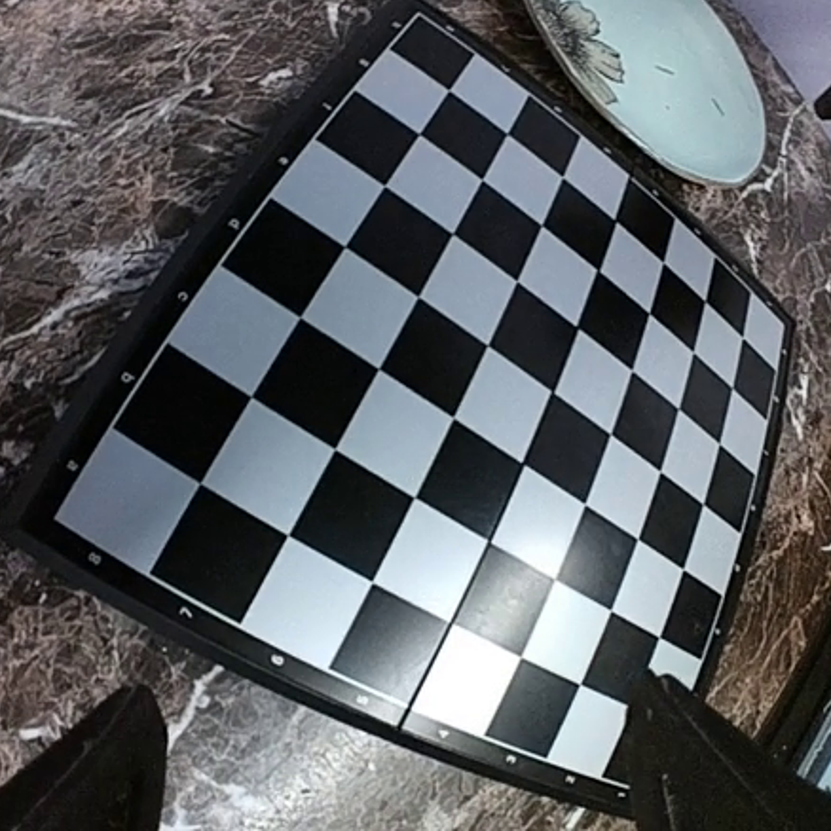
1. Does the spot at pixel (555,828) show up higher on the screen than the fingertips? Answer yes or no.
No.
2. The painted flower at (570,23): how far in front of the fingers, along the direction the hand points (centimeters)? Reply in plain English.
The fingertips would draw level with the painted flower at (570,23) after a forward move of 31 cm.
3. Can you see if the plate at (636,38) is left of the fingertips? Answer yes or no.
No
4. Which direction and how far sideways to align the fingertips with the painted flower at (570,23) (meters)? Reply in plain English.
For the fingers to line up with the painted flower at (570,23), the hand should shift 0.10 m right.
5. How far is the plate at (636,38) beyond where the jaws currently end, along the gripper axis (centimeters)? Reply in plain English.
In the gripper's forward direction, the gap from the tips to the plate at (636,38) measures 33 cm.
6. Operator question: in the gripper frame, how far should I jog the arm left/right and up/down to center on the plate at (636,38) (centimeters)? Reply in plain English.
In the gripper frame, pointing the fingers straight at the plate at (636,38) calls for a shift of 15 cm right and 14 cm up.
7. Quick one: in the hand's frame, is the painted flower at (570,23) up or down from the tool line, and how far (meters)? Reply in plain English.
The up/down move of the end effector in its own frame that lines it up with the painted flower at (570,23) is 0.14 m up.
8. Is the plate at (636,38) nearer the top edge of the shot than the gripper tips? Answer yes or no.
Yes.
